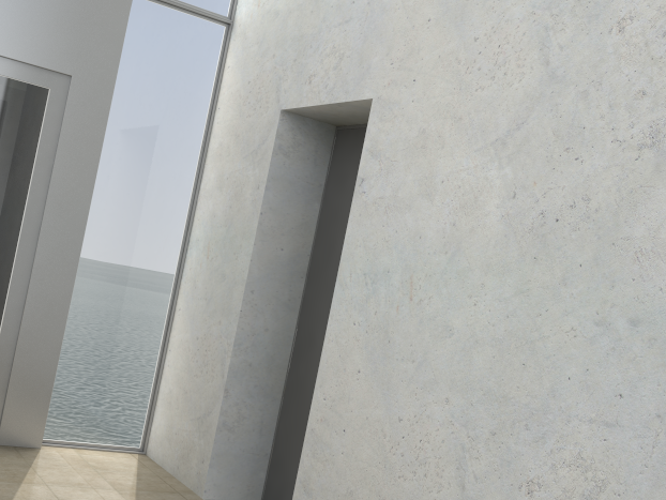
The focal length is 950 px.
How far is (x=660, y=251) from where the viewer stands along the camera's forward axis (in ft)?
9.07

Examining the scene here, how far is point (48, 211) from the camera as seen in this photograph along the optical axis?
5273mm

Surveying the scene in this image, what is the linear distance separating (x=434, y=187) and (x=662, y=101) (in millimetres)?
1081

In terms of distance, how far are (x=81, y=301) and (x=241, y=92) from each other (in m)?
1.54

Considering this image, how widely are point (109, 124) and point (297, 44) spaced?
1.27 meters

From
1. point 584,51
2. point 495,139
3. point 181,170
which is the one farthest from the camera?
point 181,170

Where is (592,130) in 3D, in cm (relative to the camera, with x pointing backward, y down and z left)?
(-309, -39, -84)

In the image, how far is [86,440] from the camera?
220 inches

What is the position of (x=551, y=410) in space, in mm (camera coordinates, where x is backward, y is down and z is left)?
(-3002, 506, -689)

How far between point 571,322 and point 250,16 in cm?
333

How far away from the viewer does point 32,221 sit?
5.25 metres

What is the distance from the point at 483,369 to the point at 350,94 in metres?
1.67

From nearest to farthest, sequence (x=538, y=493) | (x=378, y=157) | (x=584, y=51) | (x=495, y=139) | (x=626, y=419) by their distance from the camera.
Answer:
(x=626, y=419)
(x=538, y=493)
(x=584, y=51)
(x=495, y=139)
(x=378, y=157)

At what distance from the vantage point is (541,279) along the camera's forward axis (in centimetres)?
315

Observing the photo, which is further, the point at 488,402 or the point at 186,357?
the point at 186,357

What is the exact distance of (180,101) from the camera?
226 inches

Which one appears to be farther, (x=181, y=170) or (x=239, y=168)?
(x=181, y=170)

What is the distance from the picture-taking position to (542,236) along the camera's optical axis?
3.19 m

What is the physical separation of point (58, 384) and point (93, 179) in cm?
122

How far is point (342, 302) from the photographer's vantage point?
4.17m

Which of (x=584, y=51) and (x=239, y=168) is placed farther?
(x=239, y=168)

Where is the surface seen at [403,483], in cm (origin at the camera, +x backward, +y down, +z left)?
(-357, 88, -26)

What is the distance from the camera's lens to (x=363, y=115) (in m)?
4.73
